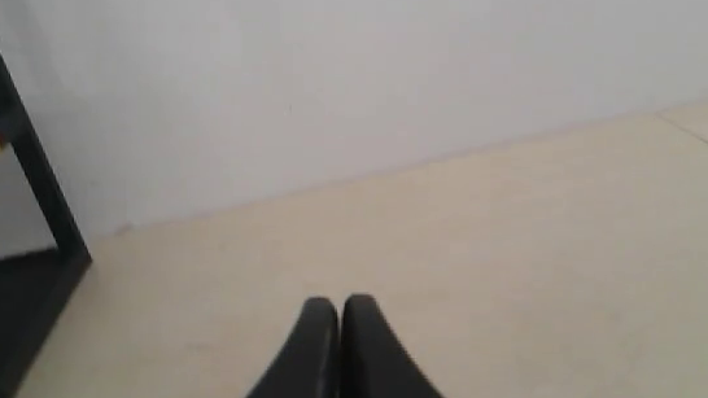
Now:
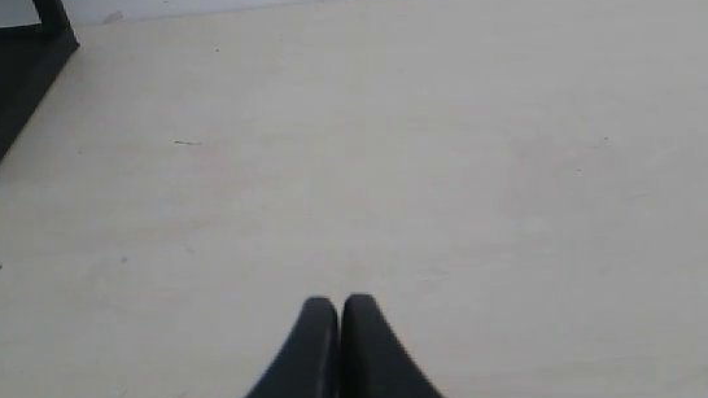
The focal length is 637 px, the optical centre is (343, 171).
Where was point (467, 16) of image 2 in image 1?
[449, 187]
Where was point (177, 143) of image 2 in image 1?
[186, 346]
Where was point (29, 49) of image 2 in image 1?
[45, 271]
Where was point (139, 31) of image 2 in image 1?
[148, 240]
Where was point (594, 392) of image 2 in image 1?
out of view
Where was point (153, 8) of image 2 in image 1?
[160, 216]
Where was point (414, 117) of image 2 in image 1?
[410, 291]
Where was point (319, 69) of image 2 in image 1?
[317, 254]
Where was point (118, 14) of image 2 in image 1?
[128, 226]
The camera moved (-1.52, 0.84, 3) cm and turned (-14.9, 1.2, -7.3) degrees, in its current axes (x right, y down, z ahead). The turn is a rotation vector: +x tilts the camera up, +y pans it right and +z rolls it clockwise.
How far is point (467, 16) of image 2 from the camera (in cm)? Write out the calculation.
Same point in image 1: (449, 187)
Lens distortion: small
With the camera's turn undone = (449, 187) rotated by (14.9, -1.2, 7.3) degrees = (446, 32)
Disparity in x = 446 - 467 = -21 px
Pixels from centre = 446 - 343 = 103 px
Depth = (focal length * move right - pixels from centre * move ahead) / disparity = (637 * (-1.52) - 103 * 3) / (-21) = (-968.24 - 309) / (-21) = -1277.24 / (-21) = 60.8 cm
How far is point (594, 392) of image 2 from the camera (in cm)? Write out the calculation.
Same point in image 1: out of view, so can't triangulate
Depth by eye ≈ 28.7 cm
